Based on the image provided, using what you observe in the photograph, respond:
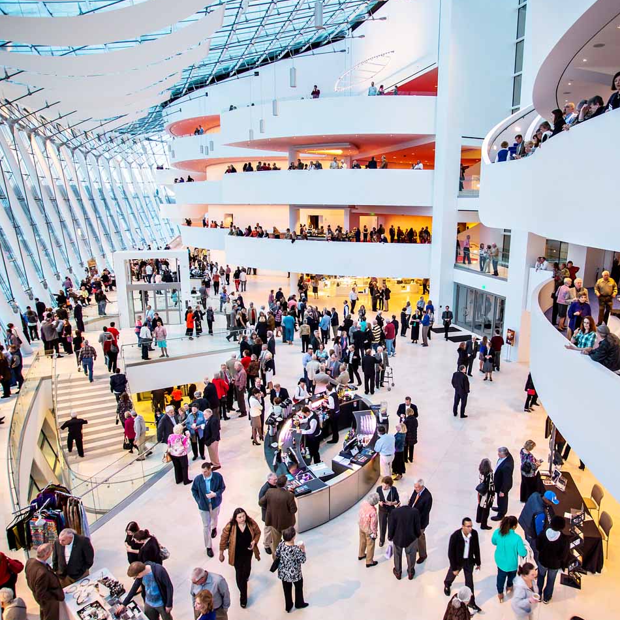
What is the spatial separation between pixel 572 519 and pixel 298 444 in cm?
482

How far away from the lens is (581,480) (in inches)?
364

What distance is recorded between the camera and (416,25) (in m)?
21.8

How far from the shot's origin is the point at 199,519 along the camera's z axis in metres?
8.13

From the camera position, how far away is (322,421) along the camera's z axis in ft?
34.7

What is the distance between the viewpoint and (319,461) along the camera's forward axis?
10.1 m

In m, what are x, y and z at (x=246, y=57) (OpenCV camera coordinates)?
(-4.13, -16.39, 32.36)

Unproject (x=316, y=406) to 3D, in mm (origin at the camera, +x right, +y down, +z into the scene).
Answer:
(149, 2088, 10742)

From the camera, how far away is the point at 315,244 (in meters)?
23.7

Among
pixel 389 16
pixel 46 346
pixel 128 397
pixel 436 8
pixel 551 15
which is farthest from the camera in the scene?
pixel 389 16

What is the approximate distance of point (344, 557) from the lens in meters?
7.26

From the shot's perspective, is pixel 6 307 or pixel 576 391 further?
pixel 6 307

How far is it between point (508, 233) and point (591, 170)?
13.2 m

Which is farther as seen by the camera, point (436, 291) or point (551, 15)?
point (436, 291)

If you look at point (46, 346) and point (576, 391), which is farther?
point (46, 346)

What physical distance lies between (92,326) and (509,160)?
52.3 ft

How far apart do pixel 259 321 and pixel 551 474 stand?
10.9 m

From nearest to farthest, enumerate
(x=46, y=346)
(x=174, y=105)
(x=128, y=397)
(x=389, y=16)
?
1. (x=128, y=397)
2. (x=46, y=346)
3. (x=389, y=16)
4. (x=174, y=105)

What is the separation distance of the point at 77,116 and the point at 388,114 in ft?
59.8

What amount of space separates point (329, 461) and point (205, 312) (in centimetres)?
1071

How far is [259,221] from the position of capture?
33.5m

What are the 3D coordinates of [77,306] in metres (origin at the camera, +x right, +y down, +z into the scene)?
(-8.27, -0.13, 17.79)

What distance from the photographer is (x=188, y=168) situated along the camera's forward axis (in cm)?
4062
